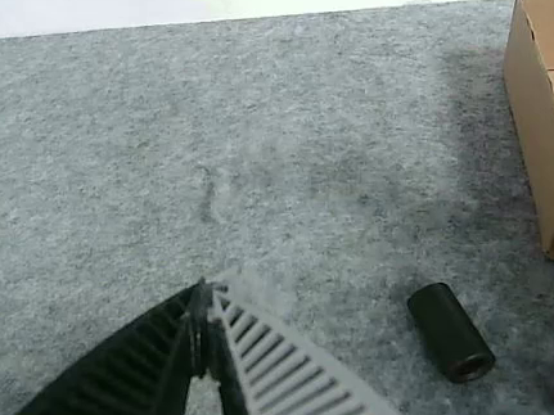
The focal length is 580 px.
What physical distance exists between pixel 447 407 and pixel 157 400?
0.140 meters

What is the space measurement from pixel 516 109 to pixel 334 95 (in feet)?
0.326

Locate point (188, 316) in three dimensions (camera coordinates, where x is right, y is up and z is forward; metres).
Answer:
(-0.018, -0.023, 0.119)

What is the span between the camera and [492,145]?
0.300 metres

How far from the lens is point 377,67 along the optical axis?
36.7 centimetres

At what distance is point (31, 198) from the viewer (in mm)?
311

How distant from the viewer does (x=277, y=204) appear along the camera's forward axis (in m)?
0.286

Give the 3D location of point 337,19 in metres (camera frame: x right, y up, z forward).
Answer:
(0.043, 0.134, 0.419)

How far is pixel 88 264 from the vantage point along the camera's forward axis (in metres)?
0.271

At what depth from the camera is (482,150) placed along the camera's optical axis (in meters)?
0.298

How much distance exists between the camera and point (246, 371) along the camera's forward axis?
0.329 feet

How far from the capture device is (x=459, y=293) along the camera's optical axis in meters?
0.237

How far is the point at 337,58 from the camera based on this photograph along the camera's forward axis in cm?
38.1

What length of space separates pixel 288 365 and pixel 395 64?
29.9 cm

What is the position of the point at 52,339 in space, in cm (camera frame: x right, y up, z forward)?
(-9.5, -5.6, 24.0)

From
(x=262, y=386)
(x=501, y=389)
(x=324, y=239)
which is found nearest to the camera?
(x=262, y=386)

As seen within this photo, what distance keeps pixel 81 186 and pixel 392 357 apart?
0.190 metres

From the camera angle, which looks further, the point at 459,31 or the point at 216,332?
the point at 459,31

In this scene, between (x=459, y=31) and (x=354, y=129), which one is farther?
(x=459, y=31)

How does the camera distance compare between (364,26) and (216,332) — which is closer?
(216,332)

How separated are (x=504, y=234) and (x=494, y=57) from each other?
150 millimetres

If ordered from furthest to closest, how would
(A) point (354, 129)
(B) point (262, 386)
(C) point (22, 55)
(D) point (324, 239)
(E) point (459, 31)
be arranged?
(C) point (22, 55)
(E) point (459, 31)
(A) point (354, 129)
(D) point (324, 239)
(B) point (262, 386)

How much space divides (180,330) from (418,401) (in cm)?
12.2
